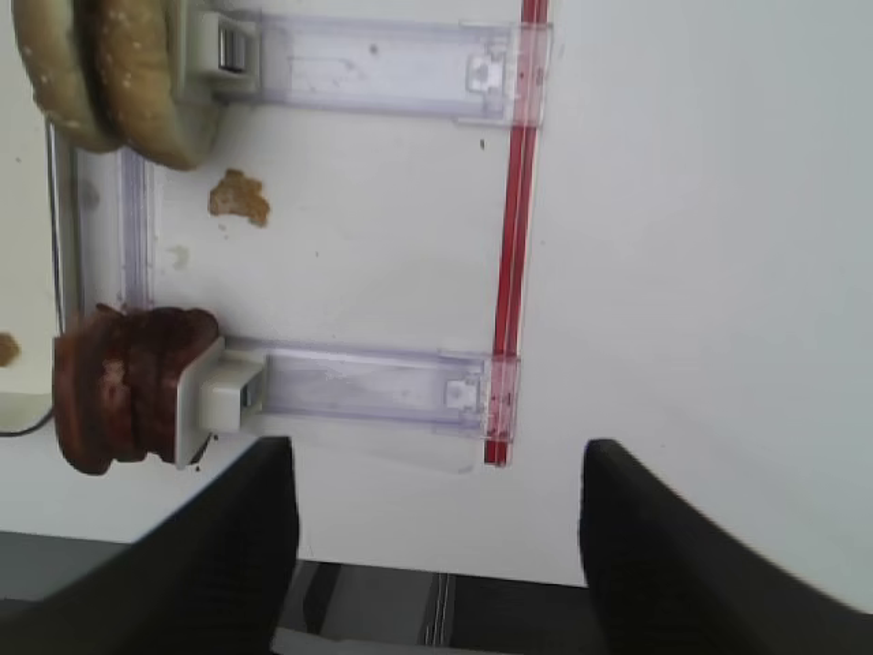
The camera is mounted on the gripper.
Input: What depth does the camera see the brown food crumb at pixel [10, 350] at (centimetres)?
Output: The camera is 30.1 centimeters from the brown food crumb at pixel [10, 350].
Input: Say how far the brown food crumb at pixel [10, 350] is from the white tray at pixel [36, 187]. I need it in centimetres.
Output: About 7.4 centimeters, straight-line.
